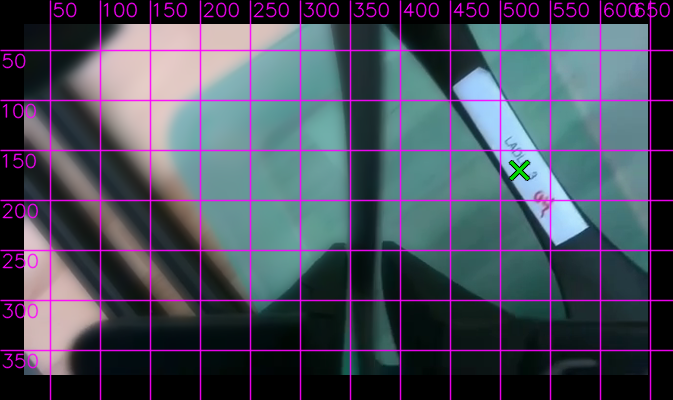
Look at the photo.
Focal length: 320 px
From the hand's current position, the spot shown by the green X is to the right.
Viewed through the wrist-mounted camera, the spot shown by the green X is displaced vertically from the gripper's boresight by 2.8 cm up.
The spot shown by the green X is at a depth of 11.0 cm.
